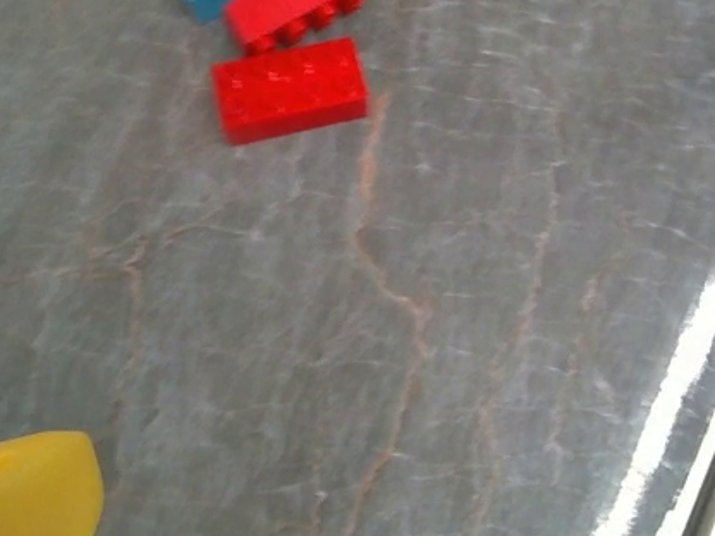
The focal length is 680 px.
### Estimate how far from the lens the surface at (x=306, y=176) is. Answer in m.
0.302

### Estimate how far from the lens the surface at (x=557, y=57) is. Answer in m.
0.313

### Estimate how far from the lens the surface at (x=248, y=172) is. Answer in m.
0.303

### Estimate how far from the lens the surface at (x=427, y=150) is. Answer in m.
0.303

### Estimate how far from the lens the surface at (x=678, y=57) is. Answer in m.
0.311

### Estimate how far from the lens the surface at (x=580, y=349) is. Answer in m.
0.278

